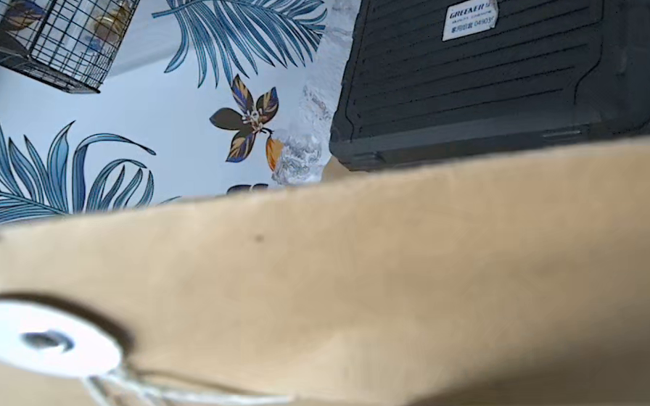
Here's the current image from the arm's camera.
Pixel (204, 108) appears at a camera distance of 0.790 m.
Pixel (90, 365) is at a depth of 0.105 m.
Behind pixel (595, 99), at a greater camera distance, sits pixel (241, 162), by 0.499 m.
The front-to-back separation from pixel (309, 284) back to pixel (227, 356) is 0.021 m.
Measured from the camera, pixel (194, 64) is 0.773 m away.
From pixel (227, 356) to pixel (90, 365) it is 0.026 m.
